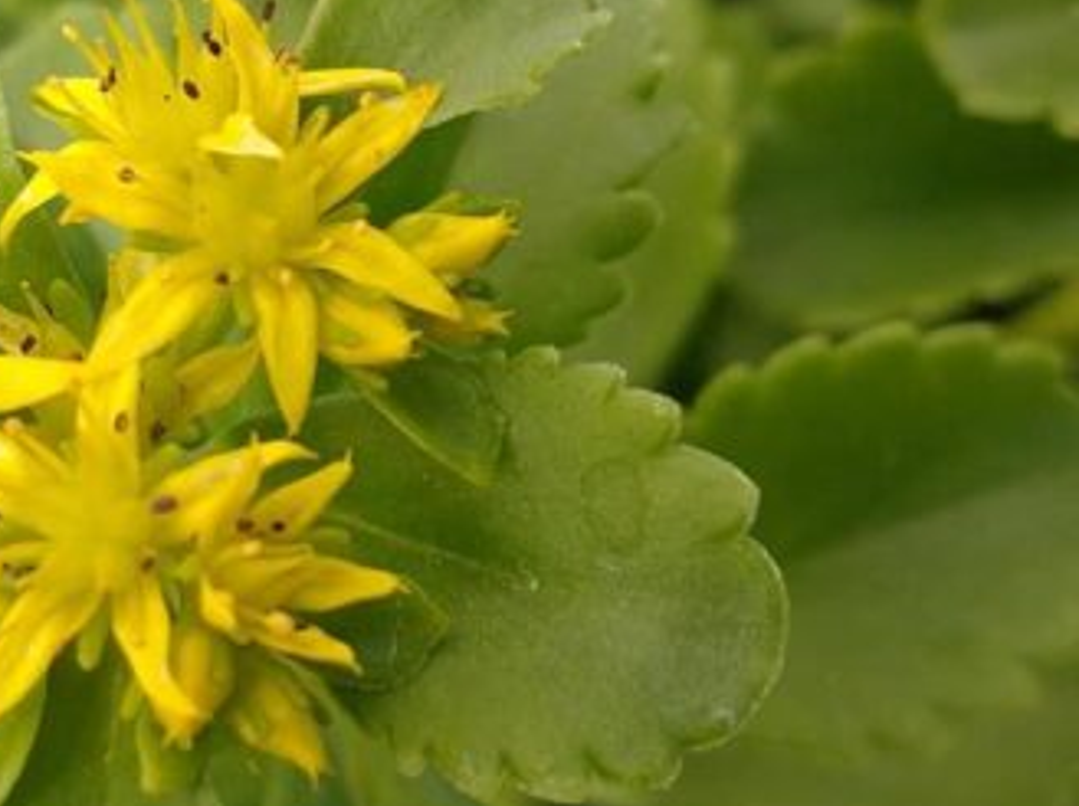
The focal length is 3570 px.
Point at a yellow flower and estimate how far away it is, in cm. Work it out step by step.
Position in the image: (260, 198)
Edges: (50, 80), (496, 329)
Size in the image = sqrt((496 - 50)^2 + (329 - 80)^2) = 511 px
True size: about 1.9 cm
Depth = focal length * true size / size in the image = 3570 * 1.9 / 511 = 13.3 cm
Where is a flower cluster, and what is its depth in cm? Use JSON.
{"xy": [100, 391], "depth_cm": 13.2}
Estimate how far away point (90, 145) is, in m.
0.135
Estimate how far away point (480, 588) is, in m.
0.141
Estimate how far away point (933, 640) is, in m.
0.160
